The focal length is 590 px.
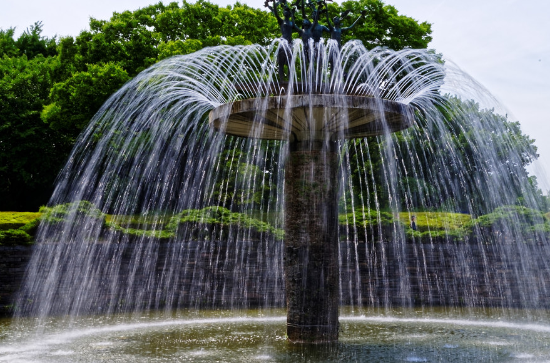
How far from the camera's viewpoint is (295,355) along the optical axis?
9652 millimetres

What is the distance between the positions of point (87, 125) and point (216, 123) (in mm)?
20455

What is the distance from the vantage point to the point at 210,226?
18.8 m

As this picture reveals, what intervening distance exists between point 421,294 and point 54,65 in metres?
25.7

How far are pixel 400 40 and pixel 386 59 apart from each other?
71.4 feet

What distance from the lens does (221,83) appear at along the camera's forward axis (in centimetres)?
1307

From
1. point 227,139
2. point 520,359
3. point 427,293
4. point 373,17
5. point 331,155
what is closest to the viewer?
point 520,359

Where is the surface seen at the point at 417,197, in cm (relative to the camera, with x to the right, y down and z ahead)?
(767, 84, 3160)

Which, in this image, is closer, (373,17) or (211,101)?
(211,101)

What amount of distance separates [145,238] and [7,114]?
67.6 ft

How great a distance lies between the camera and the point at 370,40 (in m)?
32.2

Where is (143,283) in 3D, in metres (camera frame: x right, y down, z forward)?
(-4.03, 3.13, 18.04)

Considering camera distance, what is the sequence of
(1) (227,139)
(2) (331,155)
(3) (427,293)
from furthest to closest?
(1) (227,139), (3) (427,293), (2) (331,155)

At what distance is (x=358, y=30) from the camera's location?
31567 mm

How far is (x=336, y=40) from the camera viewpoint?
37.0ft

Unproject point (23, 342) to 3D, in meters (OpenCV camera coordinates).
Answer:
(-4.97, 3.18, 11.60)

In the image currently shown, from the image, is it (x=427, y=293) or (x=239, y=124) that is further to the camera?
(x=427, y=293)

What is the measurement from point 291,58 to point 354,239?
28.7 ft

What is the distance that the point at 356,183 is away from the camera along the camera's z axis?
97.5 feet

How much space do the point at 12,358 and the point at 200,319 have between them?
19.1 ft

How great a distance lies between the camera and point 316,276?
34.6 feet

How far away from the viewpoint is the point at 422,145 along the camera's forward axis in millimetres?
33155

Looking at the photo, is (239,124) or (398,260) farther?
(398,260)
